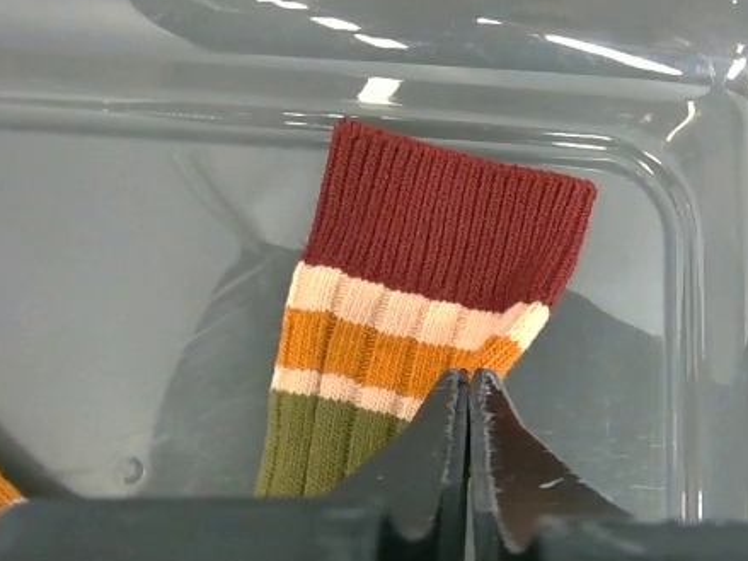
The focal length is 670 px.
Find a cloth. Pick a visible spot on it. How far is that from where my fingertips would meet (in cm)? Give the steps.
Where the fingertips would meet: at (469, 387), depth ≈ 14.9 cm
Cloth: at (440, 258), depth ≈ 16.7 cm
Forward = object depth - fingertip depth = 16.7 - 14.9 = 1.8 cm
Right of the fingertips ≈ -0.7 cm
Down from the fingertips ≈ -3.0 cm
Straight-line distance = √(forward² + right² + down²) = √(1.8² + (-0.7)² + (-3.0)²) = 3.6 cm
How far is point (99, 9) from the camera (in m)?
0.18
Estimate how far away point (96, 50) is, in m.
0.18
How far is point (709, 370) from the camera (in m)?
0.19
